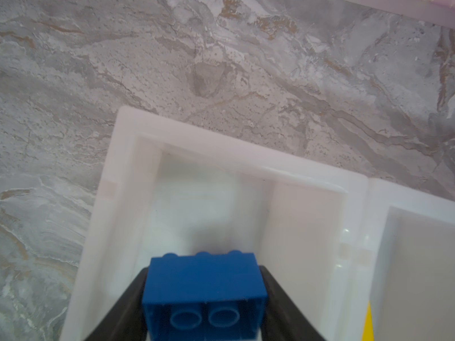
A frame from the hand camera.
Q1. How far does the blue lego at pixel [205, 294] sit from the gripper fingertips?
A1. 2.8 centimeters from the fingertips.

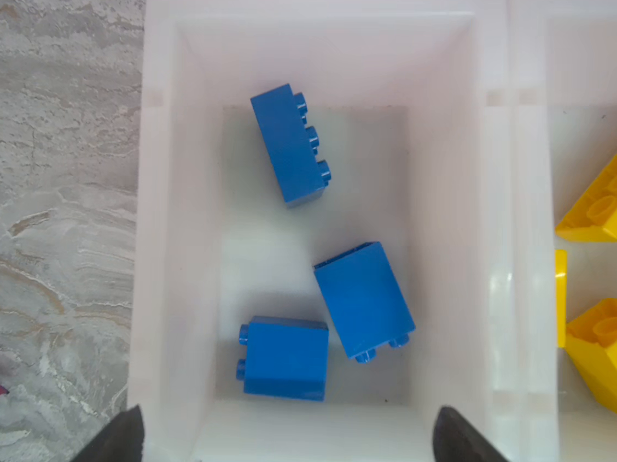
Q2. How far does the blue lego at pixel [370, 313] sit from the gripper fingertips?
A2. 7.2 centimeters from the fingertips.

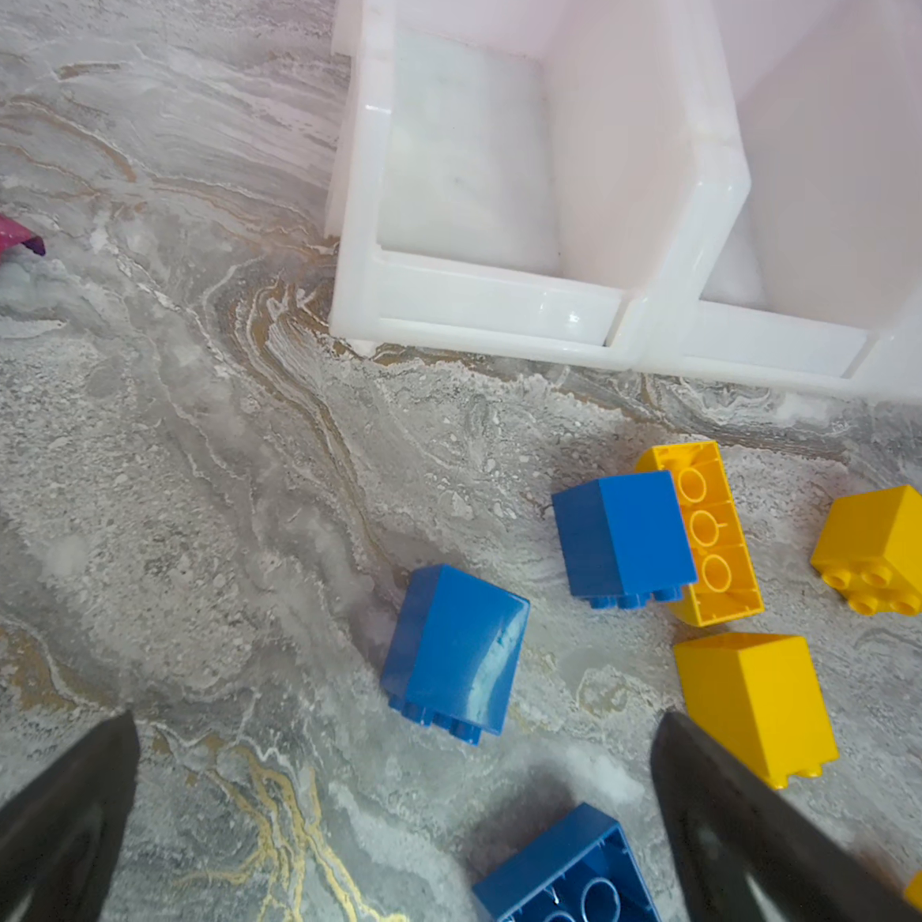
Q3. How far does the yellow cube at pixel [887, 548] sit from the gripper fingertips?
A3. 23.5 centimeters from the fingertips.

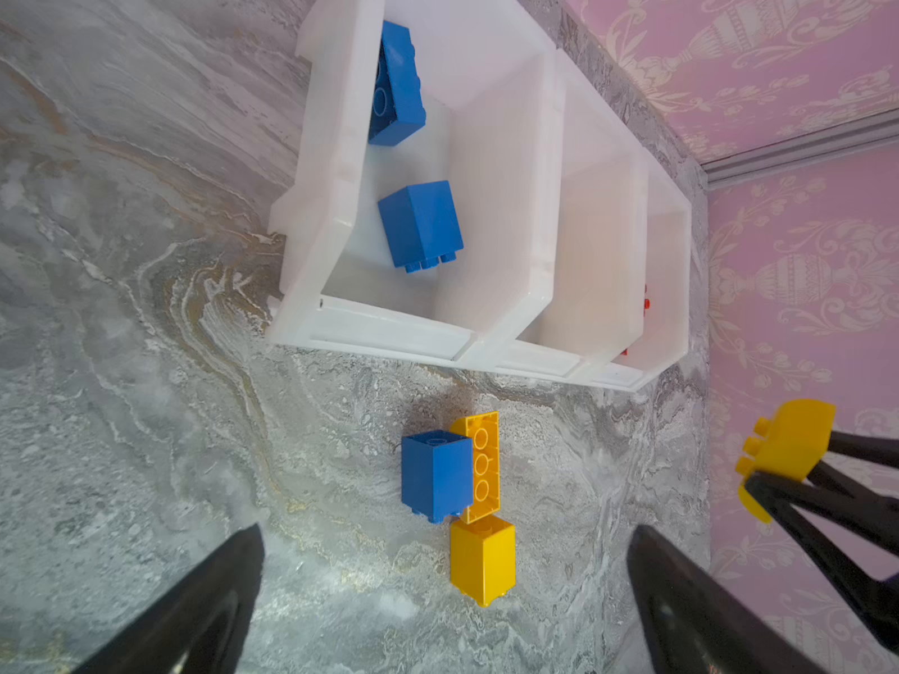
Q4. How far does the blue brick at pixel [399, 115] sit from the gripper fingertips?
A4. 19.1 centimeters from the fingertips.

